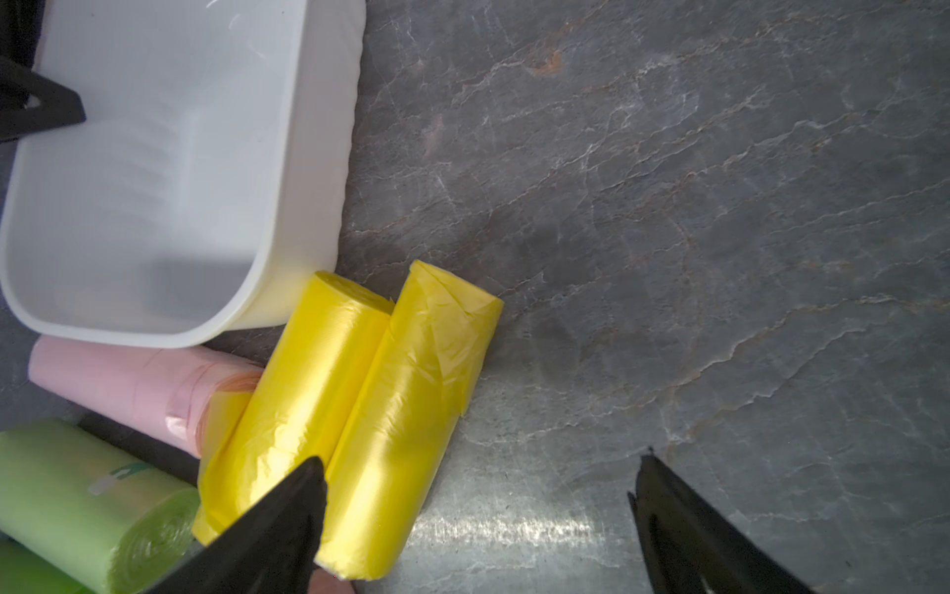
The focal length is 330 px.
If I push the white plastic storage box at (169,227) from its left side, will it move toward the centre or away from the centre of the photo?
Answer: Toward the centre
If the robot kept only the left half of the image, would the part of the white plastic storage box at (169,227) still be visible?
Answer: Yes
